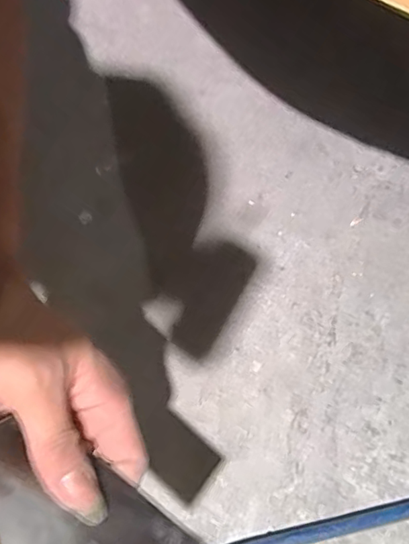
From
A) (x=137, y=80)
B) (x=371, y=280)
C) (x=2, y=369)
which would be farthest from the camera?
(x=137, y=80)

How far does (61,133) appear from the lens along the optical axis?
51.1 cm

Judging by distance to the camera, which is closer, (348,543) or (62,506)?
(62,506)

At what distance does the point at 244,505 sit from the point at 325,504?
66mm

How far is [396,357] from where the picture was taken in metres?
0.467

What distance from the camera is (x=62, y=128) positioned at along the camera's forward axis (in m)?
0.512

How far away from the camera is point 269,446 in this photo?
1.435ft

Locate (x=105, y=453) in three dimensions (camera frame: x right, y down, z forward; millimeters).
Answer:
(-48, 88, 255)

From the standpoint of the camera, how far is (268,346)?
0.462m

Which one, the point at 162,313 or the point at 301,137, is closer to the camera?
the point at 162,313

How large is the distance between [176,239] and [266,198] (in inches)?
3.69

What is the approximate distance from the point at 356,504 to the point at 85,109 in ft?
1.418

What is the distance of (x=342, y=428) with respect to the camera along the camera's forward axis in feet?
1.466

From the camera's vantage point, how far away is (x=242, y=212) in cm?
50.1

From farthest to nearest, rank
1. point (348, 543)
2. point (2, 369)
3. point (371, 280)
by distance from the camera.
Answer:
point (371, 280), point (348, 543), point (2, 369)

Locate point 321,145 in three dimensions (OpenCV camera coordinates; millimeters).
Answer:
(113, -122, 525)

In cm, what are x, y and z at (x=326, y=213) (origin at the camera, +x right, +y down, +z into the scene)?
(11.3, -5.4, 50.1)

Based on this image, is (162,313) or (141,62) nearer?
(162,313)

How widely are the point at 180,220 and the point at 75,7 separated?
254 mm

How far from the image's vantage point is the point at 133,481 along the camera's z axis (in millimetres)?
257

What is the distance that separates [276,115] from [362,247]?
156 millimetres

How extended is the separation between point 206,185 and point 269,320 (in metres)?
0.142

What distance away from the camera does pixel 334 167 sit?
0.518 m
